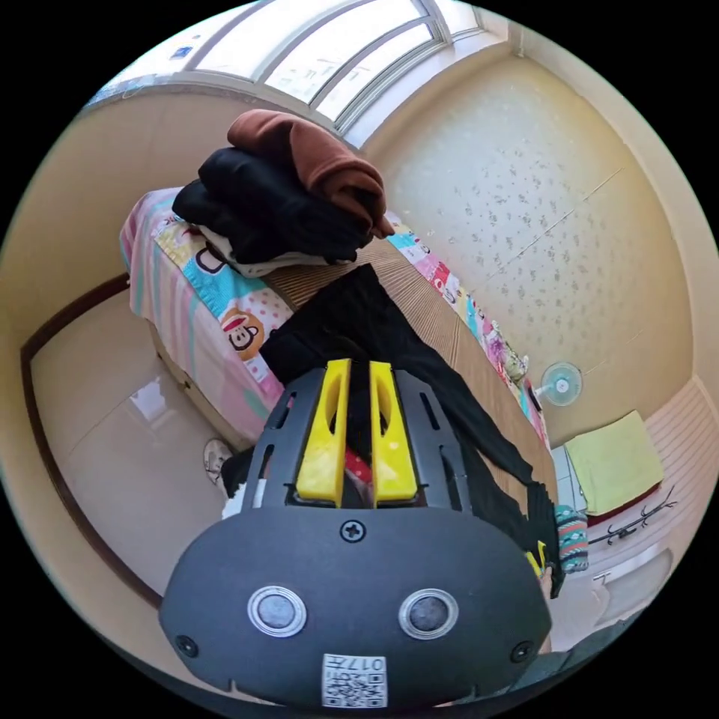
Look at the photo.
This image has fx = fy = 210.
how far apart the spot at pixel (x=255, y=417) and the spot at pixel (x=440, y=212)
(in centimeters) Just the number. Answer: 167.7
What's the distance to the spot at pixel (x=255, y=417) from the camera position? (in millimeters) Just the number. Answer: 292
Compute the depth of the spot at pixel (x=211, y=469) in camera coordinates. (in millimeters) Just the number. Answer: 527
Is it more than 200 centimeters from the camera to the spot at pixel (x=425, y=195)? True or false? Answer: False.
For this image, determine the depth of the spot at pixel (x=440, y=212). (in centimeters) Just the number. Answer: 122.6
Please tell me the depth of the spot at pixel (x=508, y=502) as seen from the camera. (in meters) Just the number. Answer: 0.419
